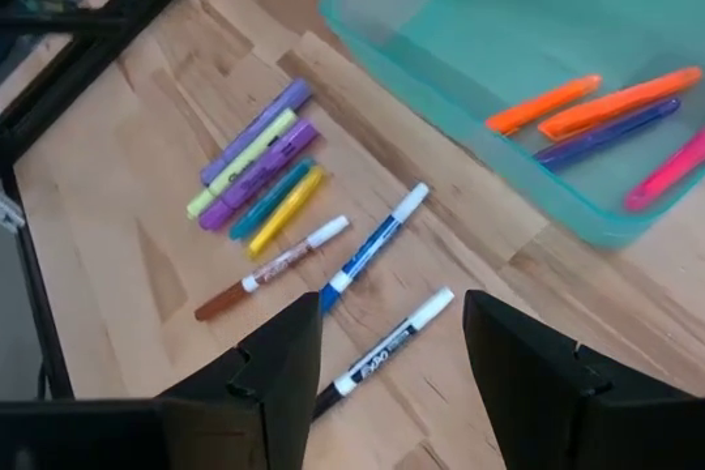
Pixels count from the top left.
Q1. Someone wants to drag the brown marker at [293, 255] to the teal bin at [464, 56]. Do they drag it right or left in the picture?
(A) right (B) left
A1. A

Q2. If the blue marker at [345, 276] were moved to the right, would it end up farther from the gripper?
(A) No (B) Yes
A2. A

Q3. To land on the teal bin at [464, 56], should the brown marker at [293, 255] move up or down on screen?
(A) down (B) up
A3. B

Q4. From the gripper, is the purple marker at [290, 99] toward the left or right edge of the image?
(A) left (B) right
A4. A

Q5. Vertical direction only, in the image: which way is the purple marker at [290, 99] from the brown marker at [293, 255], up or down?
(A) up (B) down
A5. A

